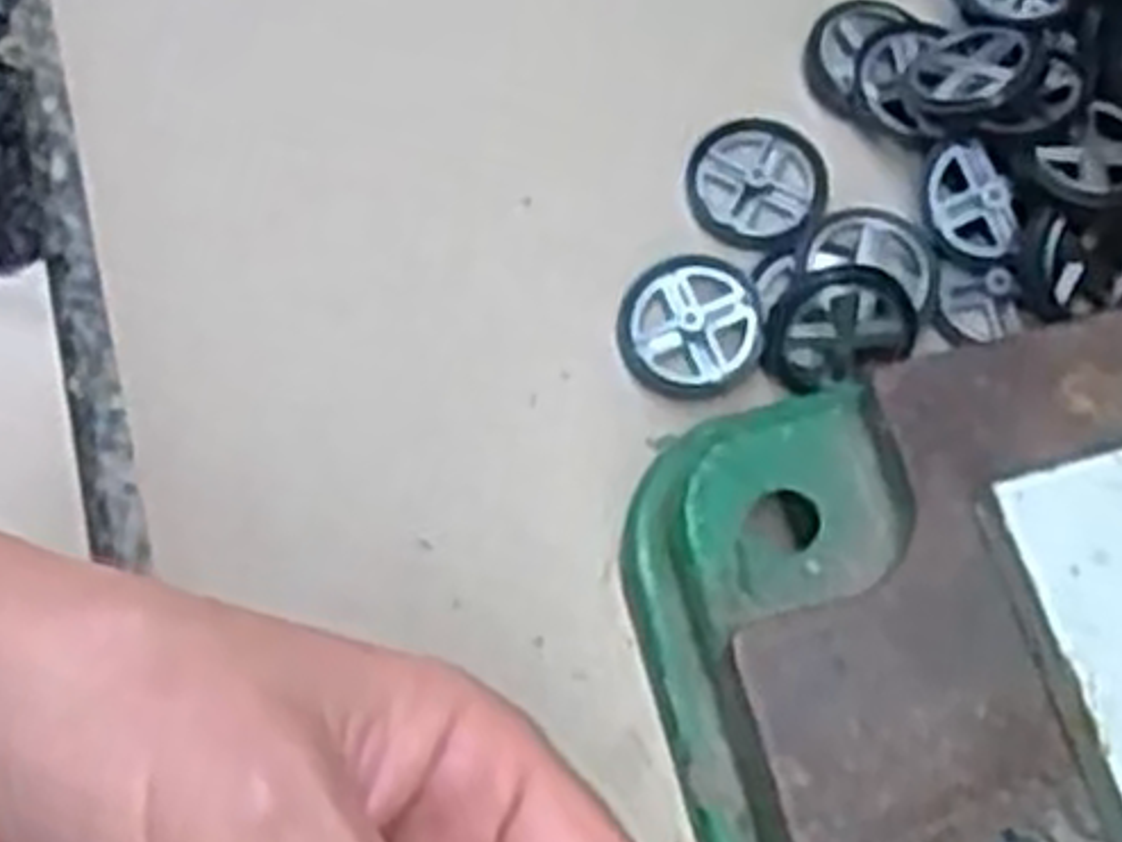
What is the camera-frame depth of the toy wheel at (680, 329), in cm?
32.1
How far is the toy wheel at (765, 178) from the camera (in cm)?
33.8
